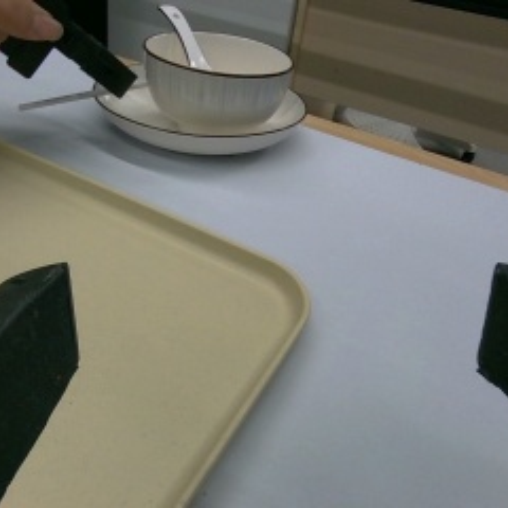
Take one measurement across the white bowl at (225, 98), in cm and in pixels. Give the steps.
True size ≈ 10.0 cm
Edge pixels: (149, 81), (288, 81)
Size in pixels = 288 - 149 = 139 px
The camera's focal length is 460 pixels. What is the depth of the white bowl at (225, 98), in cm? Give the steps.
Distance from the camera = focal length * true size / size in pixels = 460 * 10.0 / 139 = 33.1 cm
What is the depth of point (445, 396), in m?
0.202
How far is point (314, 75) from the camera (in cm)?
143.5
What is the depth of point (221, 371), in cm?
19.6
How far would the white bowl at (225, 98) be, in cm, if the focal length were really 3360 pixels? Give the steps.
Distance from the camera = focal length * true size / size in pixels = 3360 * 10.0 / 139 = 241.7 cm
